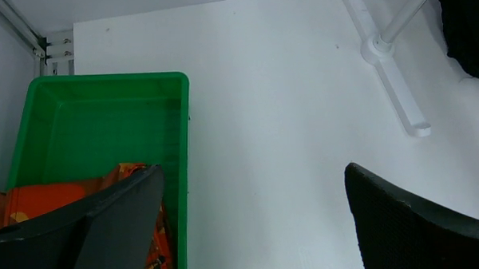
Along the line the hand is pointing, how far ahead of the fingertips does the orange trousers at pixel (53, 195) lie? Roughly 4.6 in.
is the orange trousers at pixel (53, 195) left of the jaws Yes.
